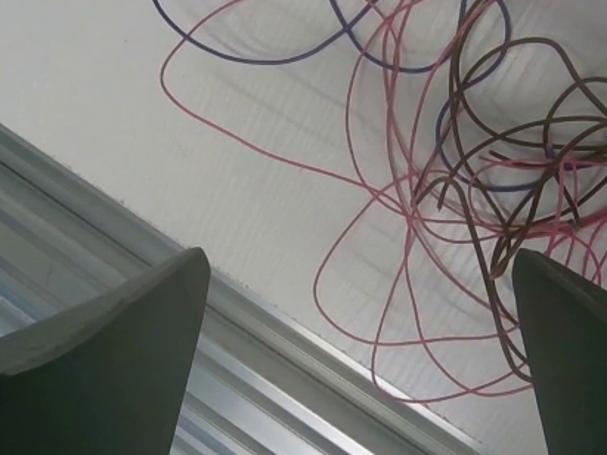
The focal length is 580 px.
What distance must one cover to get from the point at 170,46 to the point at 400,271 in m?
0.151

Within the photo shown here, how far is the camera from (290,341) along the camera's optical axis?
300 mm

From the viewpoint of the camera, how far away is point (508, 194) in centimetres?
22.8

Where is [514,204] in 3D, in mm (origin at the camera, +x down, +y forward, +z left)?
(-9, 228, -86)

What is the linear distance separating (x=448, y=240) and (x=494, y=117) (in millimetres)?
56

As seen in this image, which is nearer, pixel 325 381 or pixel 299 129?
pixel 299 129

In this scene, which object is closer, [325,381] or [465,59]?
[465,59]

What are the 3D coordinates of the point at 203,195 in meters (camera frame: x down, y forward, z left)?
(-0.016, 0.293, 0.049)

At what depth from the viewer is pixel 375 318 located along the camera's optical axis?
273 mm

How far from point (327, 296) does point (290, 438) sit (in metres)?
0.088

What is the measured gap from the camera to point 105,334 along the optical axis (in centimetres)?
9.8

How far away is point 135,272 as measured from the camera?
327 millimetres

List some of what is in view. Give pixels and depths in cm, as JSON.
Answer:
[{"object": "metal rail", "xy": [257, 359], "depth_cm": 31.2}]

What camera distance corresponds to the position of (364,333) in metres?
0.278

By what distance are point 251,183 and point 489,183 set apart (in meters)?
0.112

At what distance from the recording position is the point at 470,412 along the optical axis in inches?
10.49

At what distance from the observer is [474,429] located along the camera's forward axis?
0.268 meters

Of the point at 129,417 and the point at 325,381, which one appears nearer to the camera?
the point at 129,417
